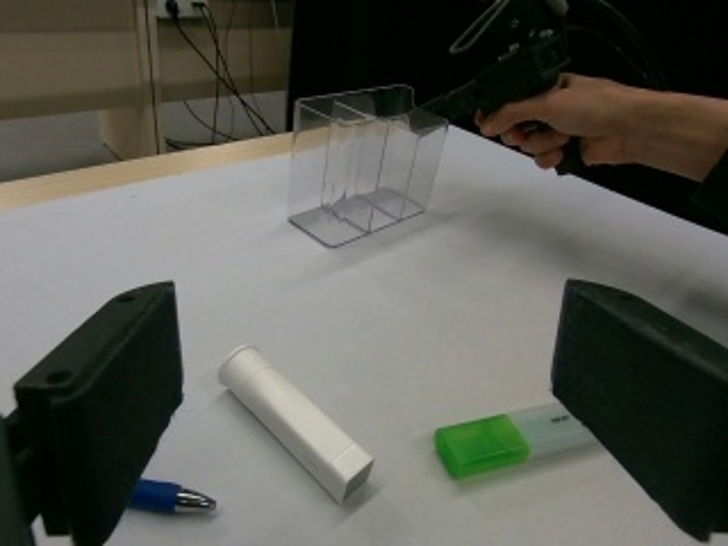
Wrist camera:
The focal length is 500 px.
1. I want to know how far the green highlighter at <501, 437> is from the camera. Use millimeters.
245 millimeters
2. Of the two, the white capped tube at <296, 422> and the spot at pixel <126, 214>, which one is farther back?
the spot at pixel <126, 214>
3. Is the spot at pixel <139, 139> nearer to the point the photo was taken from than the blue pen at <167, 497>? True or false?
false
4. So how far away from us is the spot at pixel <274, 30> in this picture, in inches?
68 inches
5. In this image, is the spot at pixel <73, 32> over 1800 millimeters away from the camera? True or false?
false
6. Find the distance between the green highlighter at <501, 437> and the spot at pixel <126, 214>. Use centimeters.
32 centimeters
